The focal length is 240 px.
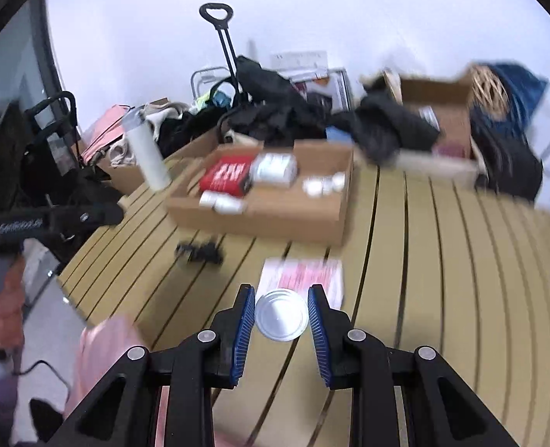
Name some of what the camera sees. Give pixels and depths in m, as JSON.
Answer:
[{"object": "white bottle", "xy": [147, 153], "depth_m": 0.509}, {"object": "pink-and-white packet", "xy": [304, 276], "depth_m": 0.296}, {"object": "round white lid", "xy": [282, 320], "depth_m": 0.116}, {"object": "slatted table", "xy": [459, 269], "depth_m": 0.267}, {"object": "red box", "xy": [227, 176], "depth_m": 0.485}, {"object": "tray", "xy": [269, 220], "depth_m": 0.338}]

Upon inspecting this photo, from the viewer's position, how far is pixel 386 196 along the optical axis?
41.0cm

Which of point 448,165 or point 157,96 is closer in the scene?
point 448,165

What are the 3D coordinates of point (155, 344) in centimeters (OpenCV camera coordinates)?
(-16.6, 16.5, 26.8)

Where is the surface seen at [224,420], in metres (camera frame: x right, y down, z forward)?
(-0.056, 0.212, 0.188)

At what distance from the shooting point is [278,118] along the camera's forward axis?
0.64m

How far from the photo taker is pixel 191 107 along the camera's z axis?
2.815 feet

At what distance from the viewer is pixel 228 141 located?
74.6 centimetres

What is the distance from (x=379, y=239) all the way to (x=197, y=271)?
286mm

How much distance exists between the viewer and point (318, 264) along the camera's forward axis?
0.31 metres

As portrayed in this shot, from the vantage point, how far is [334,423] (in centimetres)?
17.1

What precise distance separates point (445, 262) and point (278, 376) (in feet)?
0.91

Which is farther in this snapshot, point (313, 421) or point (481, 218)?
point (481, 218)

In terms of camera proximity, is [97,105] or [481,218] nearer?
[481,218]

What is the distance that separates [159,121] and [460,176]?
0.94m

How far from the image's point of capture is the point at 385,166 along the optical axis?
482 millimetres

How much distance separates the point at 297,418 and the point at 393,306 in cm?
17.5

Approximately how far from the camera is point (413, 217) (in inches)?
14.16
